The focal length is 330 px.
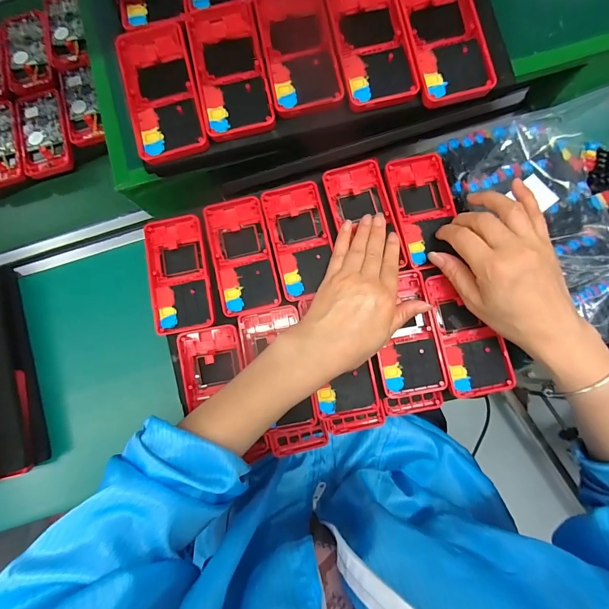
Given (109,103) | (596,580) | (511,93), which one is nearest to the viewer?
(596,580)

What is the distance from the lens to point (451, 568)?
0.232 m

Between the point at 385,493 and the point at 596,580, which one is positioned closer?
the point at 596,580

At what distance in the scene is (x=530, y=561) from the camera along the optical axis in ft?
0.862

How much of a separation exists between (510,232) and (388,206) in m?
0.119

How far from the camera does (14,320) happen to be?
431mm

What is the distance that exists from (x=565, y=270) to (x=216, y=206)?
39.4 cm

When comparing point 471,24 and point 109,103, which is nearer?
point 471,24

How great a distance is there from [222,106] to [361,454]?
405mm

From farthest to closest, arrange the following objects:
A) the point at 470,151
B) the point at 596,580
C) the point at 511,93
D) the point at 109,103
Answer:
the point at 511,93
the point at 470,151
the point at 109,103
the point at 596,580

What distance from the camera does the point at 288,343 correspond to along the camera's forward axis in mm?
285

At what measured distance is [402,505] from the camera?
35.2 centimetres

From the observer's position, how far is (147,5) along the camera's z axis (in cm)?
32.7

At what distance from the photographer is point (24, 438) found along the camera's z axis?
0.396 metres

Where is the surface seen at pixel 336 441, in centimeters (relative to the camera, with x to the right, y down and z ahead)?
(4.1, 17.5, 42.8)

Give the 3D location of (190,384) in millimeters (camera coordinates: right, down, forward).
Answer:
(-116, 81, 341)

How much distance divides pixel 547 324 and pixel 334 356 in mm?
178

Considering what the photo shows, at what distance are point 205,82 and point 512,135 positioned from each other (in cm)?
35.1

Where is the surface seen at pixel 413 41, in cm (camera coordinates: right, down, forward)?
(9.7, -23.3, 29.7)

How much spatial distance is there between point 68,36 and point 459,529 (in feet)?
2.630

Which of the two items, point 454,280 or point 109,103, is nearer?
point 454,280

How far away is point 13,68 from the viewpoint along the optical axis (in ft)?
1.639

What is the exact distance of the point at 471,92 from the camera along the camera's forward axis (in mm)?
297
